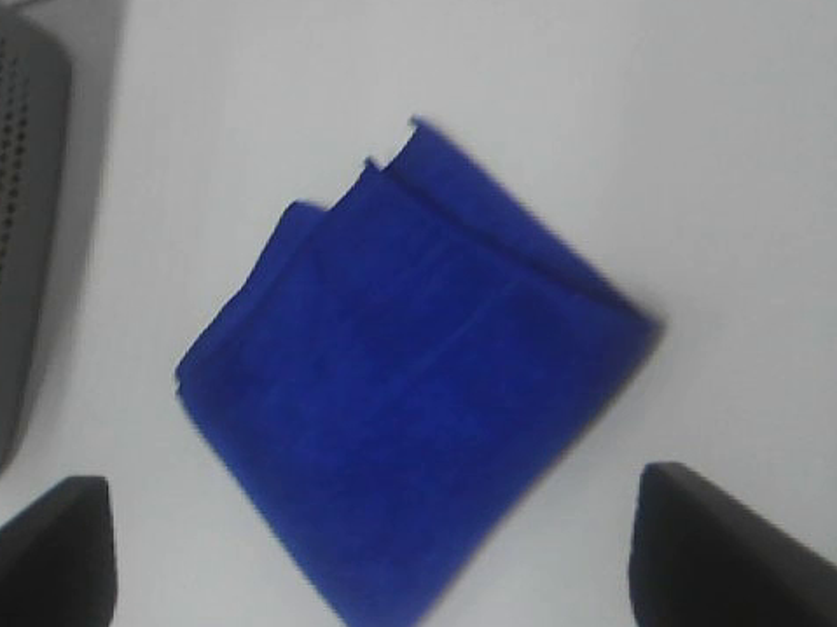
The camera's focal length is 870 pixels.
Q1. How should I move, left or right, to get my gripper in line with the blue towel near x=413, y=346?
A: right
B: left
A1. A: right

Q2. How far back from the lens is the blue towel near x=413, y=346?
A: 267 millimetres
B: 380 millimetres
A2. B: 380 millimetres

